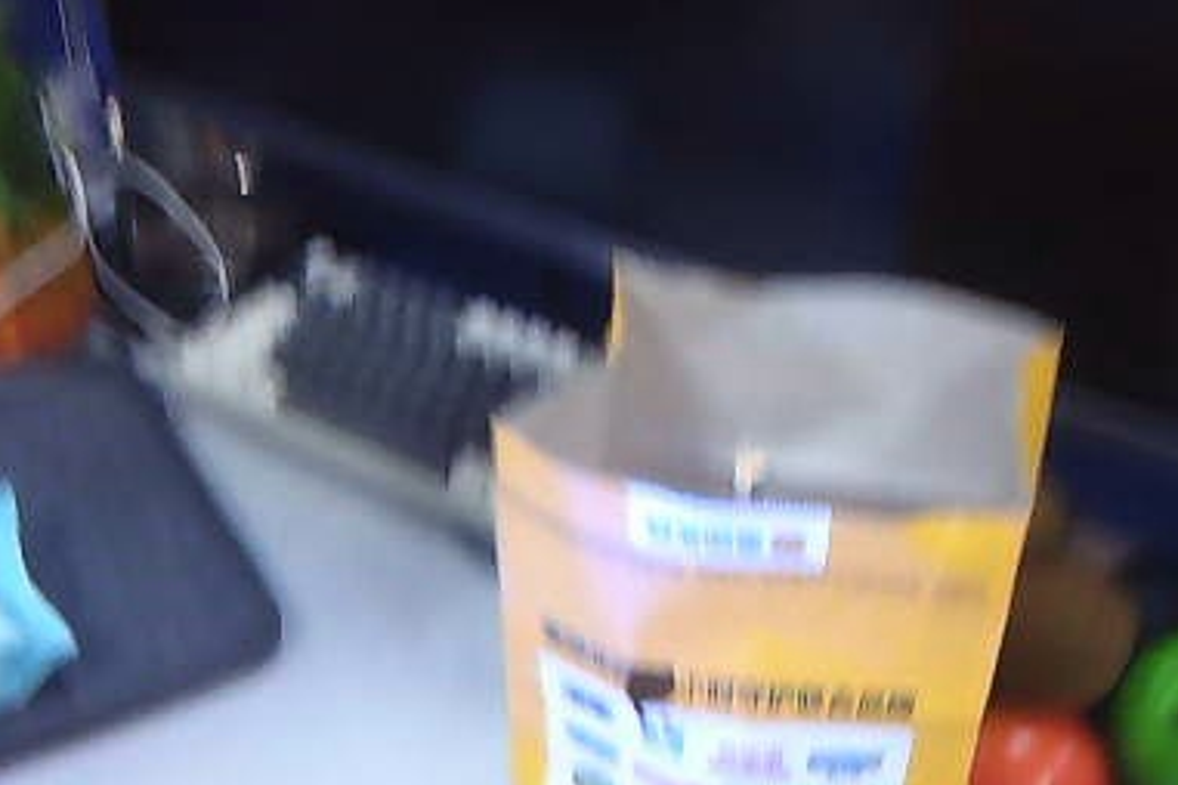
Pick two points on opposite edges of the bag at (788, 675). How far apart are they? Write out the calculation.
Physical span ~ 14.1 cm
Edge pixels: (505, 624), (980, 710)
Apparent span = sqrt((980 - 505)**2 + (710 - 624)**2) = 483 px
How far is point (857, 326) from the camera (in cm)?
45.5
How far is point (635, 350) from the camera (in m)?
0.440
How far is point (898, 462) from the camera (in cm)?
47.2
